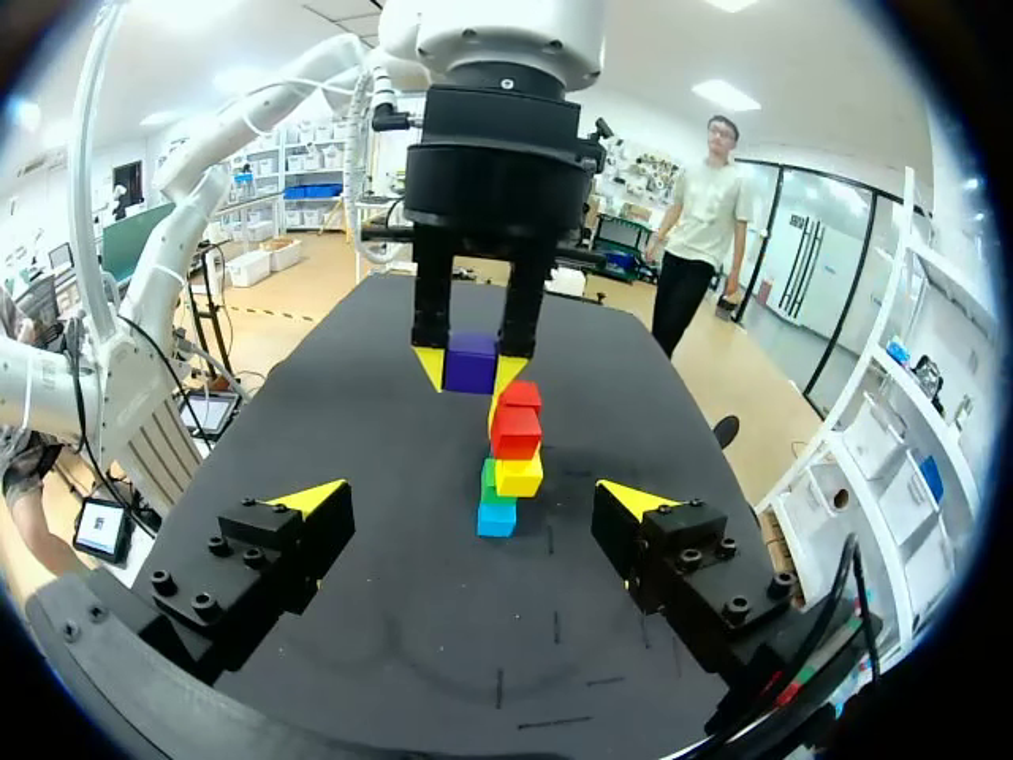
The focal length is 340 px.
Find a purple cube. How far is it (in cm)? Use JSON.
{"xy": [469, 372], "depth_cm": 21.1}
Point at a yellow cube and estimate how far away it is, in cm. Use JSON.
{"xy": [518, 478], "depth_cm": 24.1}
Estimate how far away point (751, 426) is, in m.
1.695
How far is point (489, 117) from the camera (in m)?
0.110
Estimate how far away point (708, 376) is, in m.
2.150
